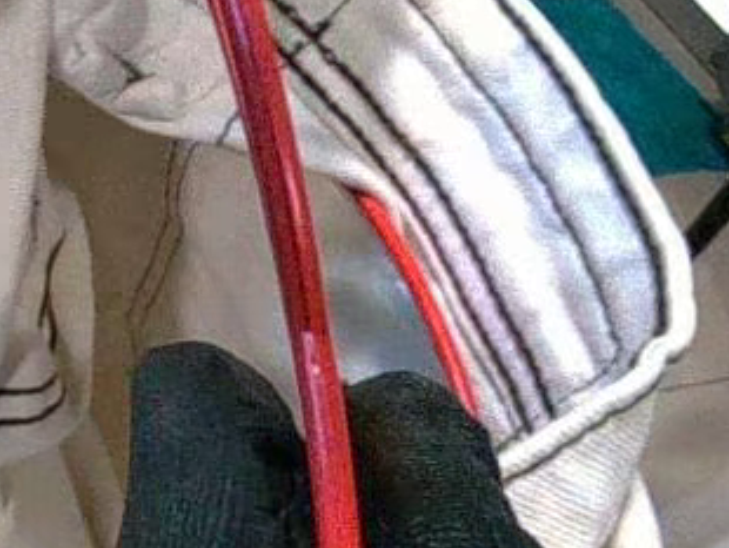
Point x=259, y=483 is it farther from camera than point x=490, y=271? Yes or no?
No.
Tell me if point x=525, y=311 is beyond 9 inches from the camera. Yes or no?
No.
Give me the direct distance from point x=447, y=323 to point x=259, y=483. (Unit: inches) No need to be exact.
3 inches.
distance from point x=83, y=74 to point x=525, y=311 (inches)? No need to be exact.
3 inches.
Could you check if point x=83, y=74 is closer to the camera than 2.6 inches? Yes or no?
No.
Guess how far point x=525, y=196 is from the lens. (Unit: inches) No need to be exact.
5 inches.
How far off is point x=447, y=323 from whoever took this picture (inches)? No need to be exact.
5 inches.
